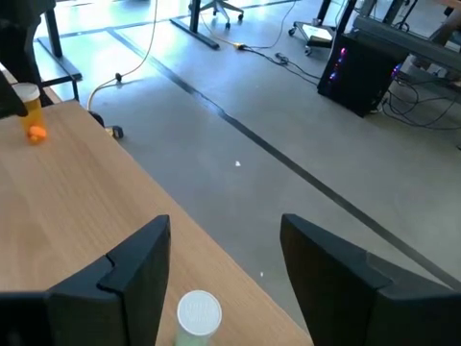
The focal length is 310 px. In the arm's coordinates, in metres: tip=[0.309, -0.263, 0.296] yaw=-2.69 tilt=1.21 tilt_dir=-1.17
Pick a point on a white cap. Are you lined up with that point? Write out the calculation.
White cap: pixel (200, 312)
Where the gripper would land if lowered straight down: (199, 333)
Gap right in the image ≈ 0.000 m
Gap up in the image ≈ 0.011 m
Image right, in the arm's axes = (cos(yaw), sin(yaw)) = (cos(-2.69), sin(-2.69)) = (-0.900, -0.436)
Image up, in the arm's axes = (-sin(yaw), cos(yaw)) = (0.436, -0.900)
Move = gap right × image right + gap up × image up = 0.000 × (-0.900, -0.436) + 0.011 × (0.436, -0.900) = (0.005, -0.010) m
New position = tip + move = (0.309, -0.263) + (0.005, -0.010) = (0.314, -0.273) m
Length of the move = √(0.005² + (-0.010)²) = 0.011 m
Lined up (within 0.02 m)? 0.011 < 0.02, so yes
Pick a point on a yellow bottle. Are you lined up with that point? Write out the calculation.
Yellow bottle: pixel (27, 90)
Where the gripper would land if lowered straight down: (199, 333)
Gap right in the image ≈ -0.183 m
Gap up in the image ≈ 0.227 m
Image right, in the arm's axes = (cos(yaw), sin(yaw)) = (cos(-2.69), sin(-2.69)) = (-0.900, -0.436)
Image up, in the arm's axes = (-sin(yaw), cos(yaw)) = (0.436, -0.900)
Move = gap right × image right + gap up × image up = -0.183 × (-0.900, -0.436) + 0.227 × (0.436, -0.900) = (0.264, -0.125) m
New position = tip + move = (0.309, -0.263) + (0.264, -0.125) = (0.573, -0.388) m
Length of the move = √(0.264² + (-0.125)²) = 0.292 m
Lined up (within 0.02 m)? 0.292 ≥ 0.02, so no
